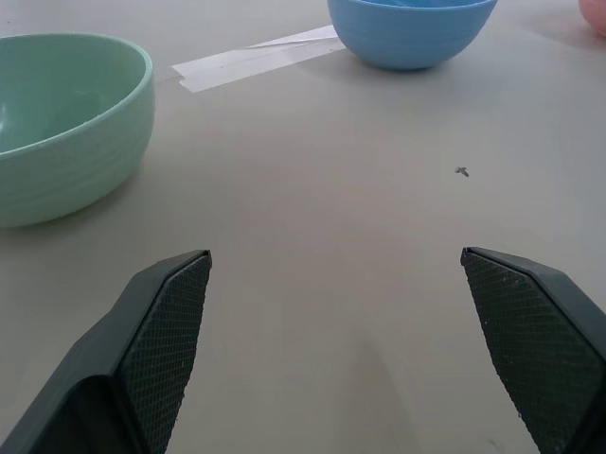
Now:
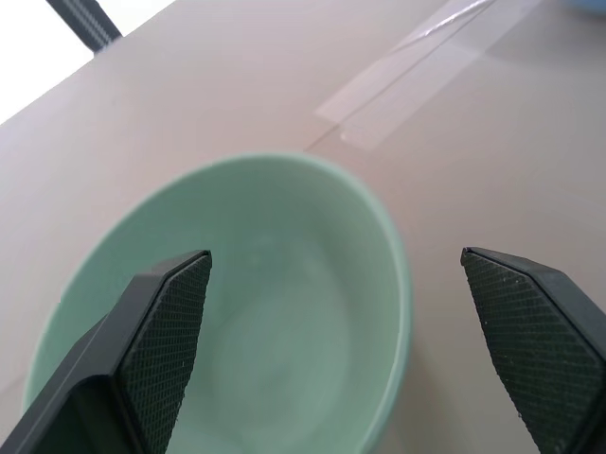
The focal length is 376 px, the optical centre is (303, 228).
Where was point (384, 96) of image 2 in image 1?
[222, 69]
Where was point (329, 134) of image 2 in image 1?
[171, 80]
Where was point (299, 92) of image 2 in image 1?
[165, 53]
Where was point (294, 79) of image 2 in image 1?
[166, 46]
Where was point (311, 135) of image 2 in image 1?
[158, 77]
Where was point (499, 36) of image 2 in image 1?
[310, 58]
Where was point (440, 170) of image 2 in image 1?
[231, 110]
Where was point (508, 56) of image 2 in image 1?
[309, 68]
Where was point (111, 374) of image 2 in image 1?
on the gripper
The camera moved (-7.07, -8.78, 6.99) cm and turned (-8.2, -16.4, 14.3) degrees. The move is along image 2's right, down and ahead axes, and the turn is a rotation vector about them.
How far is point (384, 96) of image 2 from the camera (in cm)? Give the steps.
Match in image 1: (222, 69)
Lens distortion: small
Without the rotation = (222, 69) rotated by (8.2, 16.4, -14.3) degrees = (283, 22)
Parallax in x = 283 - 384 = -101 px
Pixels from centre = 283 - 303 = -20 px
Depth = (focal length · move right - pixels from centre · move ahead) / parallax = (376 · (-7.07) - (-20) · 6.99) / (-101) = (-2658.32 - (-139.8)) / (-101) = -2518.52 / (-101) = 24.9 cm
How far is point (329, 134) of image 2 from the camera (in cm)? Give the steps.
Match in image 1: (171, 80)
Lens distortion: small
Without the rotation = (171, 80) rotated by (8.2, 16.4, -14.3) degrees = (240, 52)
Parallax in x = 240 - 329 = -89 px
Pixels from centre = 240 - 303 = -63 px
Depth = (focal length · move right - pixels from centre · move ahead) / parallax = (376 · (-7.07) - (-63) · 6.99) / (-89) = (-2658.32 - (-440.37)) / (-89) = -2217.95 / (-89) = 24.9 cm
